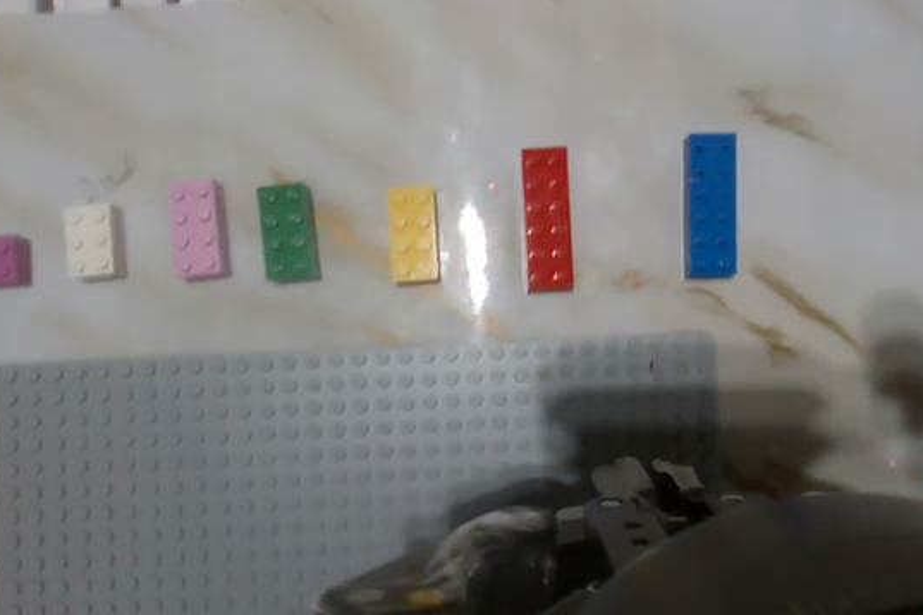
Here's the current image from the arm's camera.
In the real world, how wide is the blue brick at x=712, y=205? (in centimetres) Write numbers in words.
Two centimetres.
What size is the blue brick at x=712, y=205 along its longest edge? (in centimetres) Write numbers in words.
Five centimetres.
